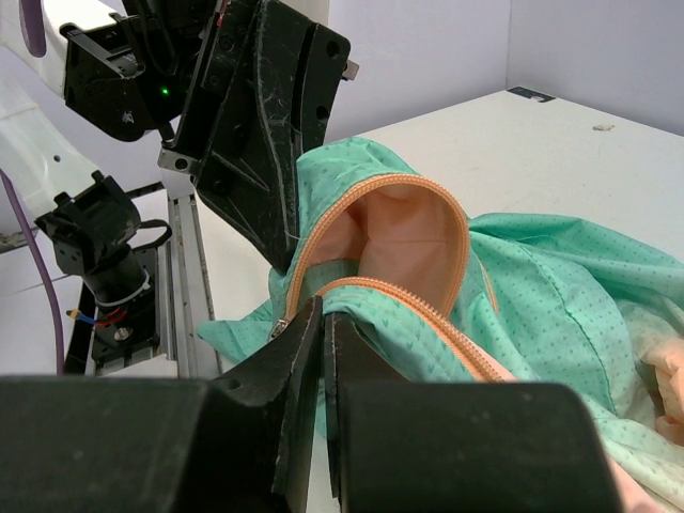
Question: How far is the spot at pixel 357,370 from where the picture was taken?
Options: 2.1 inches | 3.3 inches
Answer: 3.3 inches

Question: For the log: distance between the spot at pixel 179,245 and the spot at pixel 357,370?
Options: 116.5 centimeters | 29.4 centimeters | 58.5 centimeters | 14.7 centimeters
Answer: 58.5 centimeters

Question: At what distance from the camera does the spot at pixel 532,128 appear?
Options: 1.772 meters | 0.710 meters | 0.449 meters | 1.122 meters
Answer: 0.710 meters

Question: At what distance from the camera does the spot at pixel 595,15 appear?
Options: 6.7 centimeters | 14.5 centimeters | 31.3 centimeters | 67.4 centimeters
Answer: 67.4 centimeters

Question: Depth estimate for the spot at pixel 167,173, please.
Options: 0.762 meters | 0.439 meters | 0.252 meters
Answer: 0.762 meters

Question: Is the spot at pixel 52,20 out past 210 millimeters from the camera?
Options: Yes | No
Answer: Yes

